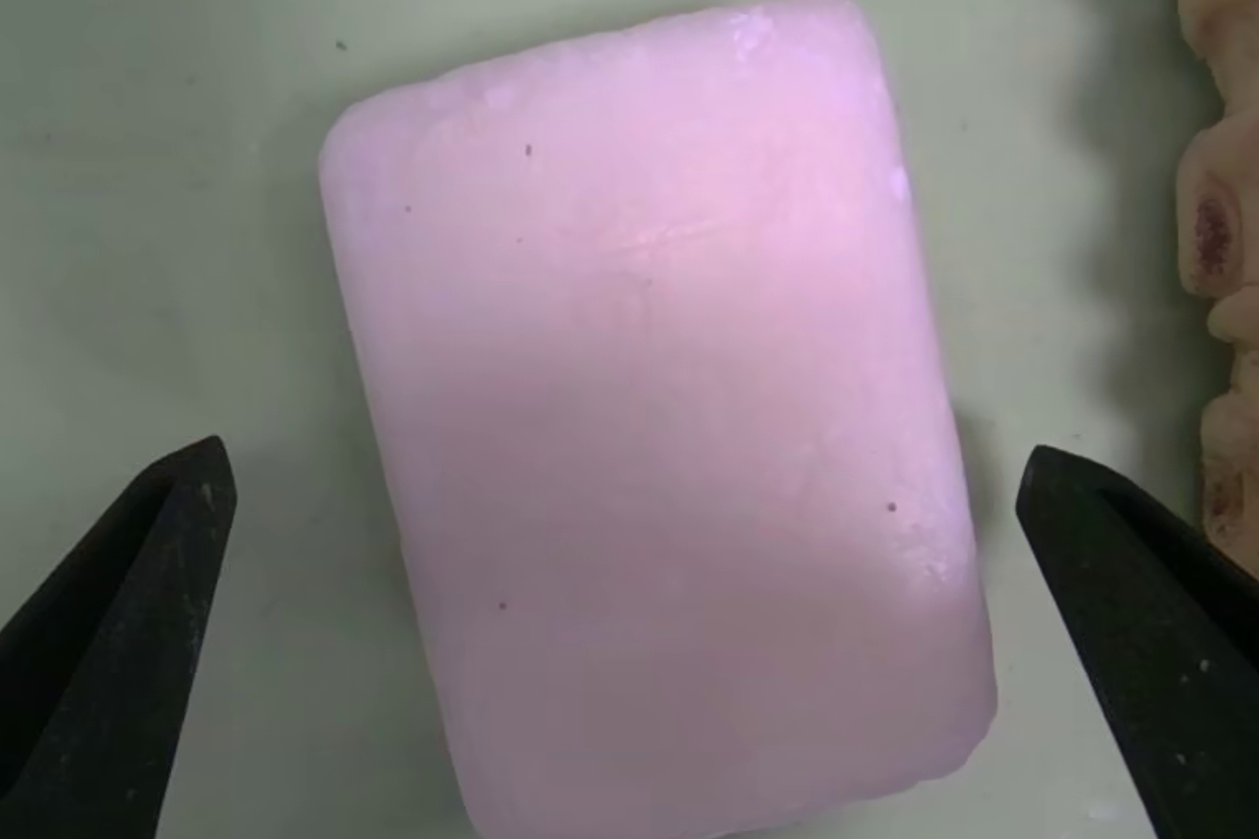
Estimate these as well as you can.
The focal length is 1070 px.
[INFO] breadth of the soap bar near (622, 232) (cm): 6
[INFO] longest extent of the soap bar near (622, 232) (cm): 8
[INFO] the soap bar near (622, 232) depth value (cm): 11
